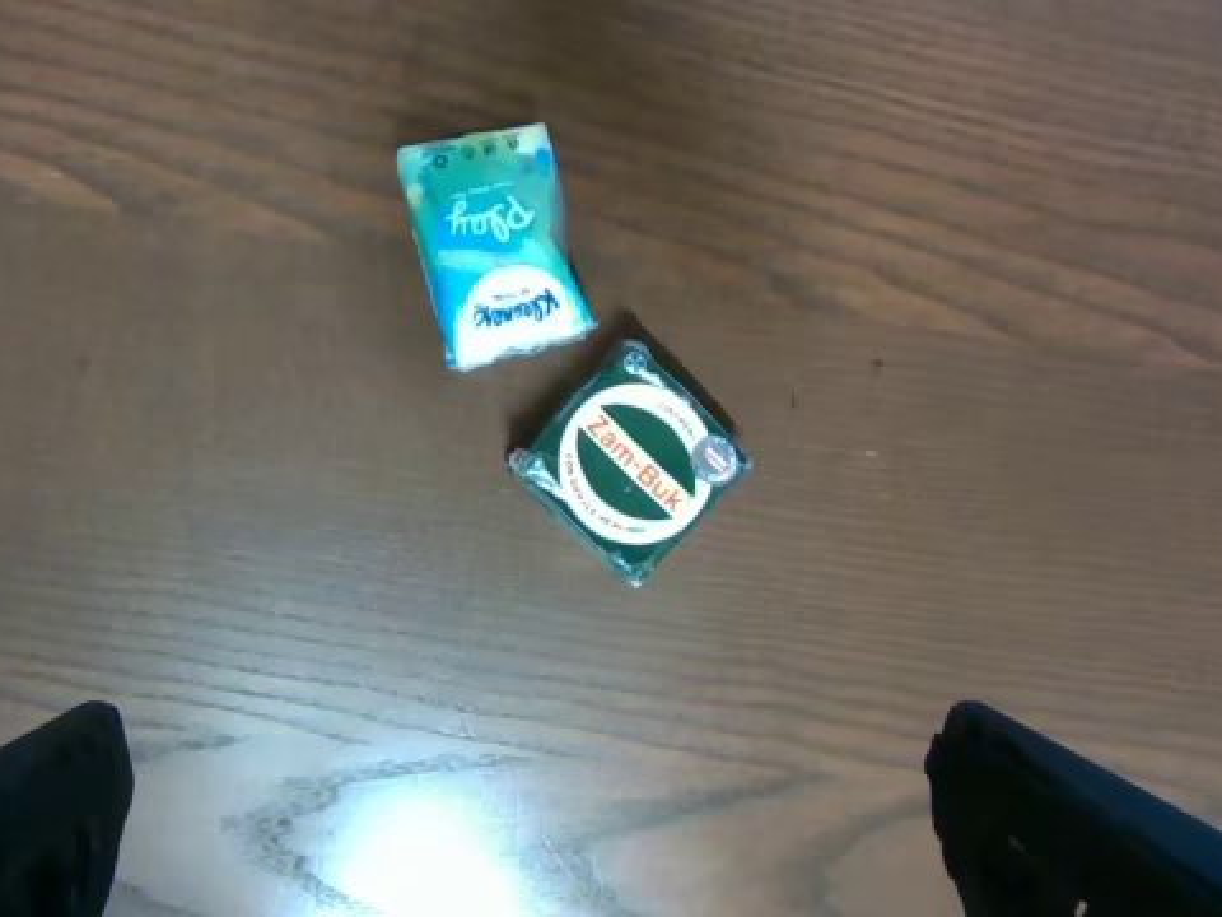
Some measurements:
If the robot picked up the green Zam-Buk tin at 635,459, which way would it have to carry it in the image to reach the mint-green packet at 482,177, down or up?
up

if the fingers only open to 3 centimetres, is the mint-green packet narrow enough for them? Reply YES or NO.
NO

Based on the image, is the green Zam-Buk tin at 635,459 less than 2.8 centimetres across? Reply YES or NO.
NO

